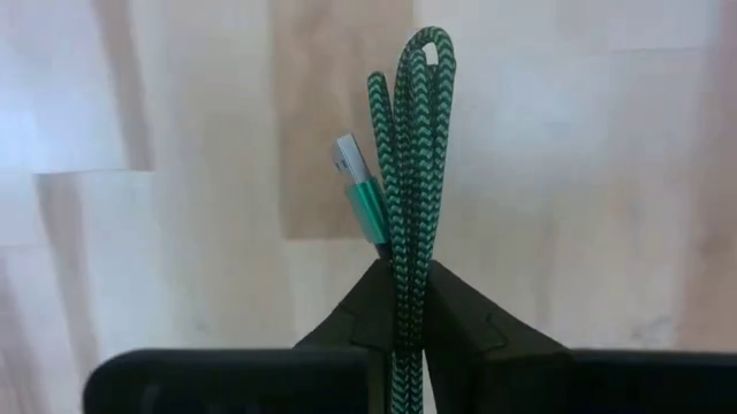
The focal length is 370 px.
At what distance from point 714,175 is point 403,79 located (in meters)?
0.106

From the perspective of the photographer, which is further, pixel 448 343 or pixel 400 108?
pixel 400 108

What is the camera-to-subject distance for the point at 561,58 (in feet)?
0.377

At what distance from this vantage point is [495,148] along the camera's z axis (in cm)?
12.1

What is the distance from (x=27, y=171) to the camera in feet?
0.432

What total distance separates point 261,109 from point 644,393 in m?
0.118

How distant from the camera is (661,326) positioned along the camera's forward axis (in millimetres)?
129

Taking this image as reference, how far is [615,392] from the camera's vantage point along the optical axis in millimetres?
36

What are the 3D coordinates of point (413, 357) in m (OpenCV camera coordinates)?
(0.011, 0.037, 0.093)

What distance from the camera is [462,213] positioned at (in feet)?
0.413

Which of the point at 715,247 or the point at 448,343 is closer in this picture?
the point at 448,343

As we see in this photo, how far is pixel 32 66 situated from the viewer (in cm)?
12.5

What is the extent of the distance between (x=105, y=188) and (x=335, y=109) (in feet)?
0.284

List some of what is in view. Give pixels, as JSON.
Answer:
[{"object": "folded green cable", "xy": [411, 161]}]

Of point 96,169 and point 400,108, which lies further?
point 96,169

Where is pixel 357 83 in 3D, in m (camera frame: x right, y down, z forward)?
(-0.004, -0.040, 0.120)

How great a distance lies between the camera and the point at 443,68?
0.097 metres

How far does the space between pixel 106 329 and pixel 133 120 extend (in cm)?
8.1
